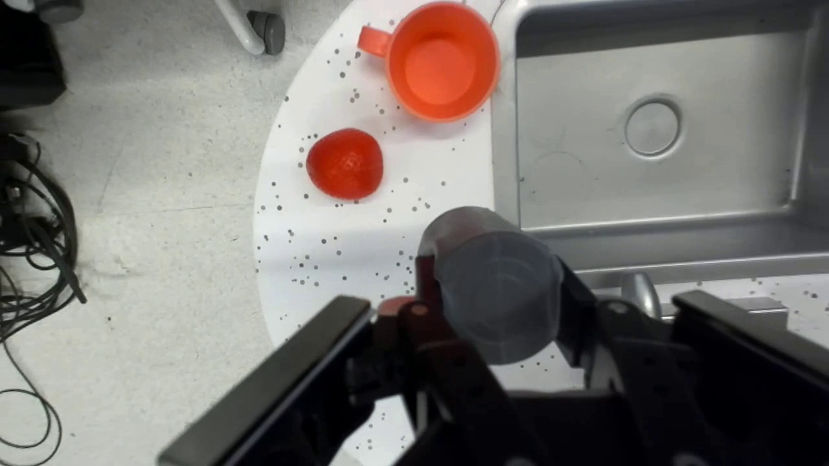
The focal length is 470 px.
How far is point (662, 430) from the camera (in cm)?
7.4
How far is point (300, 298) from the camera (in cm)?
32.1
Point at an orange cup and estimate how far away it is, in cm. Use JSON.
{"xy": [442, 67], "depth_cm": 27.7}
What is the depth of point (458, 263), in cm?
14.6
